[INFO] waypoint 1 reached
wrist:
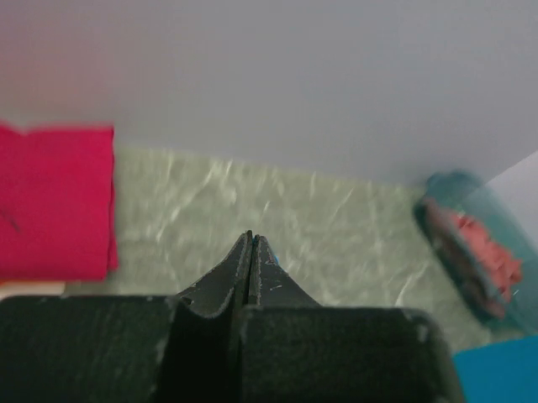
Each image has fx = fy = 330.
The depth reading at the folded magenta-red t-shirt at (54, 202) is 34.0 cm.
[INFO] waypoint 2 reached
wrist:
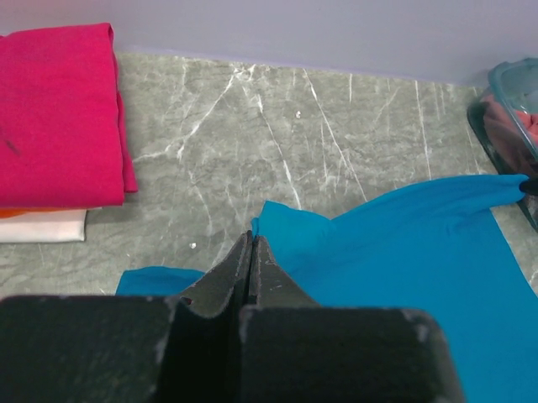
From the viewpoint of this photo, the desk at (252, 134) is 45.6 cm away.
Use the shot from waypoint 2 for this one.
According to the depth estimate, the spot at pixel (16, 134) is 27.5 cm from the camera.
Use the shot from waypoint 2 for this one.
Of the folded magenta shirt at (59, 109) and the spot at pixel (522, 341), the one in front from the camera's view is the folded magenta shirt at (59, 109).
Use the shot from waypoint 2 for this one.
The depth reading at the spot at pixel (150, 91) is 42.6 cm.
